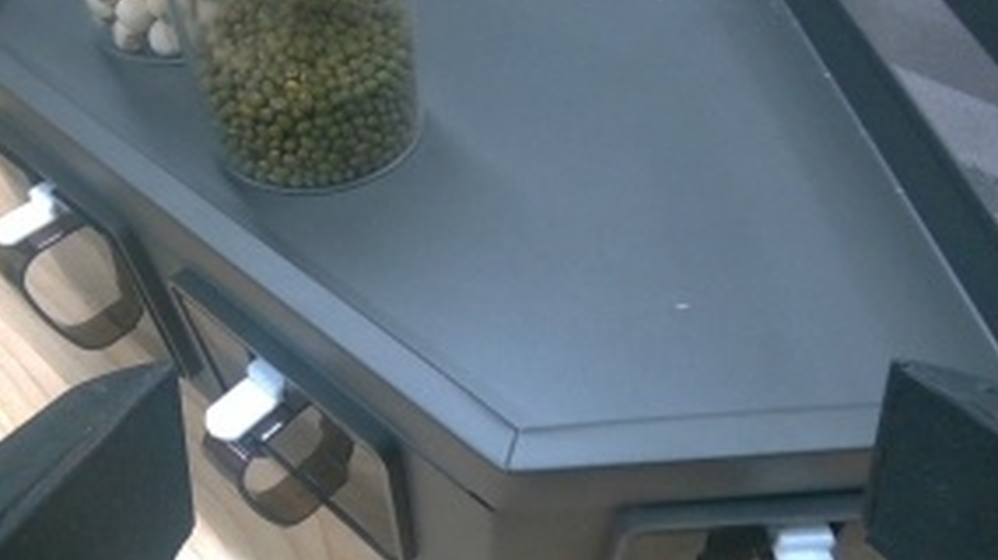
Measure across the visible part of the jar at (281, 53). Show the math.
Physical size ≈ 5.7 cm
Edge pixels: (187, 58), (411, 47)
Size in the image = sqrt((411 - 187)^2 + (58 - 47)^2) = 224 px
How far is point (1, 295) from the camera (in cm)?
35.0
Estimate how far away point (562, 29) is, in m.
0.26
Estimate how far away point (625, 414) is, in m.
0.17
